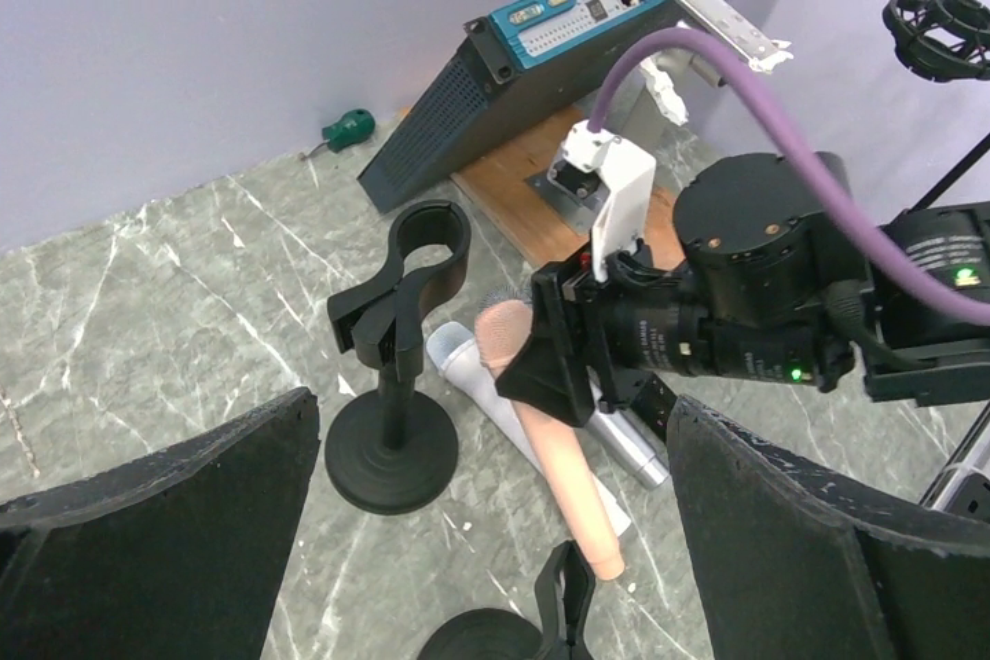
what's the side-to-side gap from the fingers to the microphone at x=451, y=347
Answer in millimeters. left by 54mm
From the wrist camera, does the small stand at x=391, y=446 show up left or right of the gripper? left
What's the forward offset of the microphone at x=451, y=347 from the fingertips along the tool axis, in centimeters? about 24.0cm
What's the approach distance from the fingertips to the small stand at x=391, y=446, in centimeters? about 15.2cm
